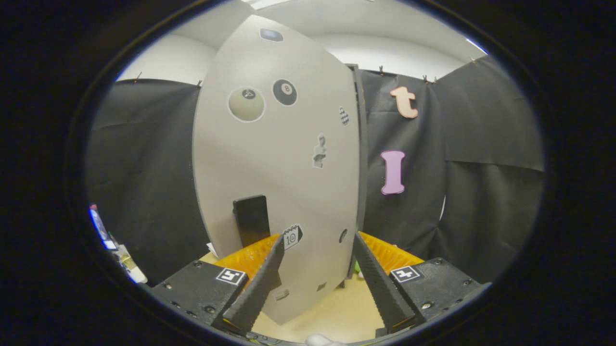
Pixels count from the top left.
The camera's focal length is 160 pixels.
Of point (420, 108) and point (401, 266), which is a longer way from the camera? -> point (420, 108)
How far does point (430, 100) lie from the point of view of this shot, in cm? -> 71.2
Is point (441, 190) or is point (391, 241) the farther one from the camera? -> point (391, 241)
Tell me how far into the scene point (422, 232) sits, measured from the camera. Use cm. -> 82.8
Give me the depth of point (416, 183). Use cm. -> 82.3
